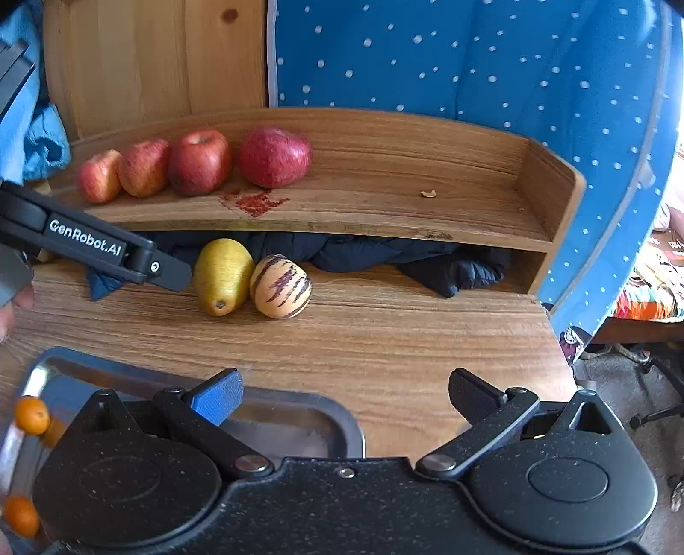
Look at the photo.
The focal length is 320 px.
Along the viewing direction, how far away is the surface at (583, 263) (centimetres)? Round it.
Maybe 34 cm.
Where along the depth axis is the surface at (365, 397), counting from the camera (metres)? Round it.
0.22 m from the camera.
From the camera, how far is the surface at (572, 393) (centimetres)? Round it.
Somewhere near 21 cm.
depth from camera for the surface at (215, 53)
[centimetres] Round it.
Approximately 24 cm.
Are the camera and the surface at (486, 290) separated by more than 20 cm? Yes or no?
Yes.
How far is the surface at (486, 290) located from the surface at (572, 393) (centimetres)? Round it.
~13 cm
